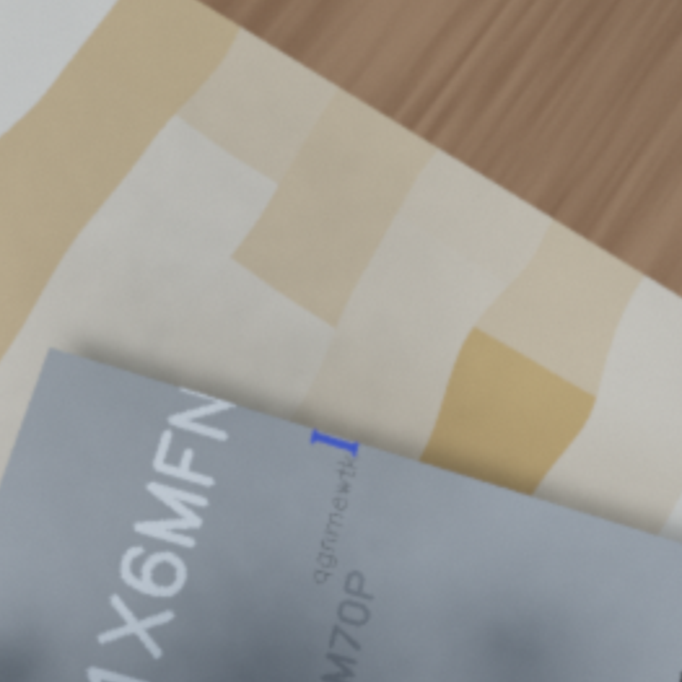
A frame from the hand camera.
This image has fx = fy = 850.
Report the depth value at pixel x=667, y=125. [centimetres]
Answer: 25.1 centimetres
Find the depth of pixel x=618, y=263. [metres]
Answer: 0.237 metres
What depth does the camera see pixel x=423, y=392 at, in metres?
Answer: 0.216 metres
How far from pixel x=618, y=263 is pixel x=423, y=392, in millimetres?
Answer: 67 millimetres
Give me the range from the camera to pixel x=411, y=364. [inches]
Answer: 8.6 inches
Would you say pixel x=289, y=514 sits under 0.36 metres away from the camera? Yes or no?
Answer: yes
